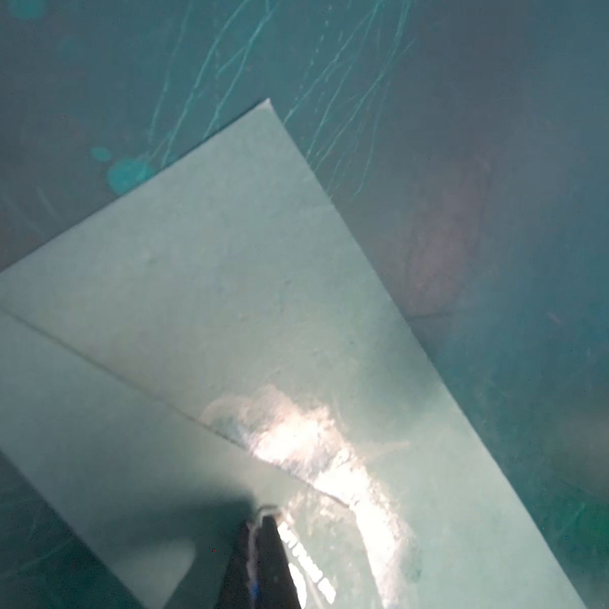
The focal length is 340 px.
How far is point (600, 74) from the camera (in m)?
0.161
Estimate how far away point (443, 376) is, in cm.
12.2
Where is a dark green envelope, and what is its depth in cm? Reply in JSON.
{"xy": [199, 295], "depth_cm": 9.5}
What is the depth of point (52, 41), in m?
0.085
